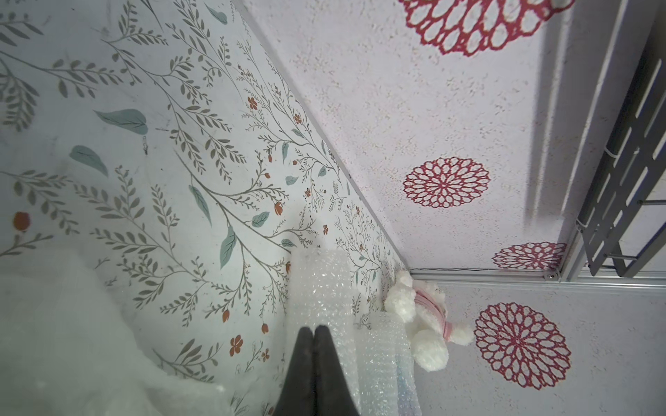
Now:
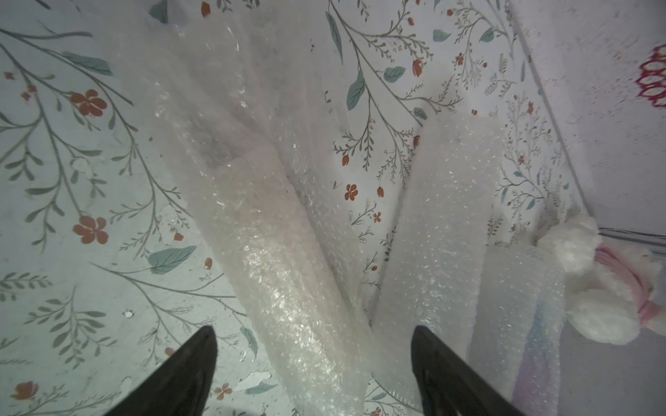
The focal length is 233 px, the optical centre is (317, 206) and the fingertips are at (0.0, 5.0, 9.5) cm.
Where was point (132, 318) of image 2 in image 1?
out of view
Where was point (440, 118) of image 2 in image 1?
[302, 241]
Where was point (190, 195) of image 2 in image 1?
out of view
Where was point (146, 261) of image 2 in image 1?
out of view
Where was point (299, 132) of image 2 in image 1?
[169, 311]
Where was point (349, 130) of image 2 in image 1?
[226, 284]
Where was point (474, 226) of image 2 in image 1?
[345, 334]
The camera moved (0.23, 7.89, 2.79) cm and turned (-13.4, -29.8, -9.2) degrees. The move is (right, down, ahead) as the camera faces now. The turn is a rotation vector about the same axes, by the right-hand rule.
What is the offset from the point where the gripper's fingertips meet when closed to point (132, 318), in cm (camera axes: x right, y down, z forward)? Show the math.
Same point in image 1: out of view, so can't triangulate
Depth ≈ 17.1 cm
Right of the camera ≈ -13.5 cm
Down from the camera ≈ 7.7 cm
Offset = (right, down, depth) − fingertips = (-13.5, 7.7, 17.1) − (0.0, 5.0, 9.5) = (-13.5, 2.7, 7.6) cm
Between the fingers? no
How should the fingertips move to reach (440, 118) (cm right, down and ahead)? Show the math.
Same point in image 1: (302, 241)
Lens distortion: small, but non-square pixels can throw off triangulation
Depth ≈ 23.8 cm
Right of the camera ≈ 12.7 cm
Down from the camera ≈ -8.4 cm
Offset = (right, down, depth) − fingertips = (12.7, -8.4, 23.8) − (0.0, 5.0, 9.5) = (12.7, -13.4, 14.3) cm
Between the fingers? no
